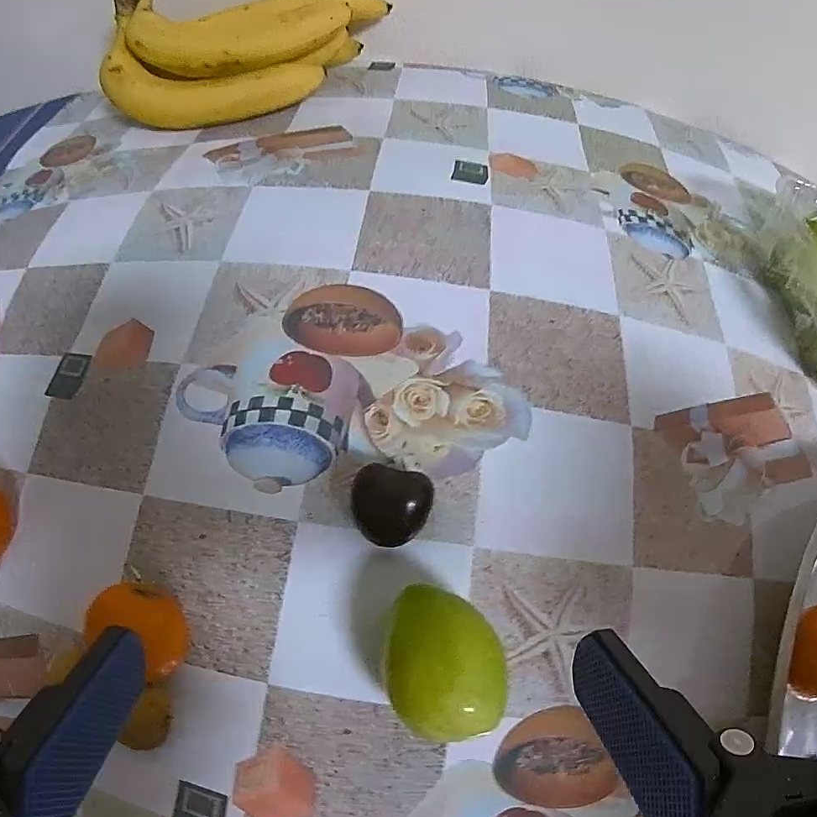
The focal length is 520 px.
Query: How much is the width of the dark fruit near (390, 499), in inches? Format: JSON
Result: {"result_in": 1.1}
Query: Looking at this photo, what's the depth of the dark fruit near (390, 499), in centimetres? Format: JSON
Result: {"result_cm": 17.2}
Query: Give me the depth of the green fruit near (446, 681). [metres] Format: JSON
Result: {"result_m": 0.140}
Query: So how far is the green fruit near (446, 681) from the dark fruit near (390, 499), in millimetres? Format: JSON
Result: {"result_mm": 63}
